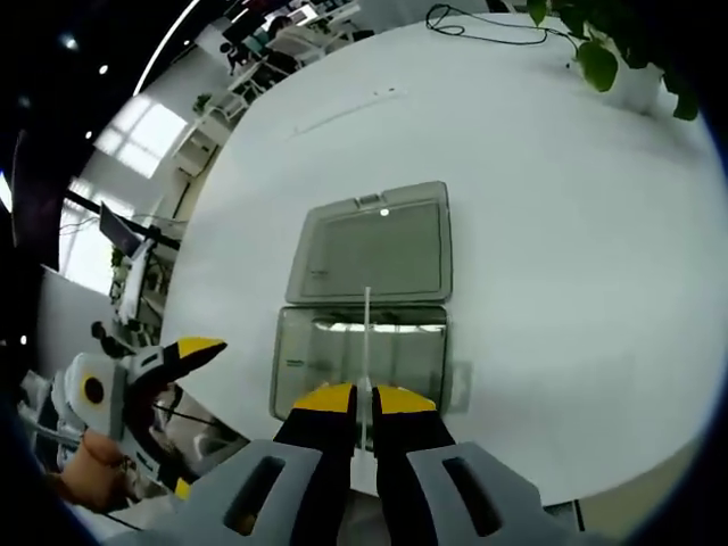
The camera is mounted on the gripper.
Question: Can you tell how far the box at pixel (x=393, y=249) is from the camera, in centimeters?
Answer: Estimated at 21.8 centimeters.

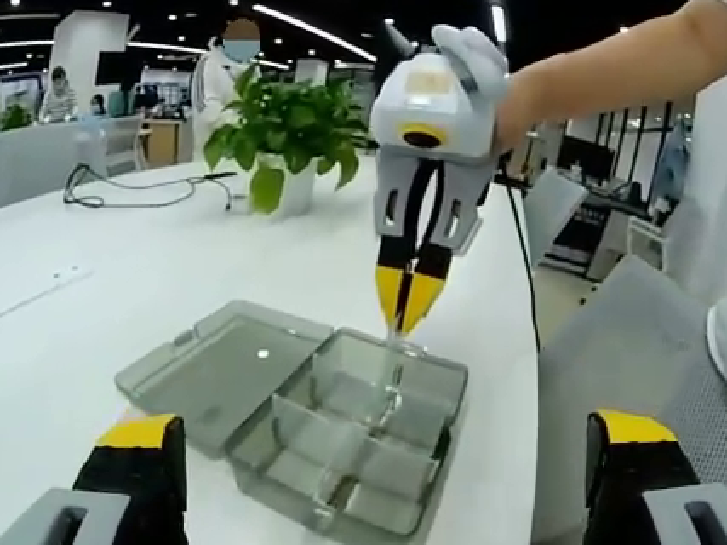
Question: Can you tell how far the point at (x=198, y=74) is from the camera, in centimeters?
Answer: Estimated at 132.1 centimeters.

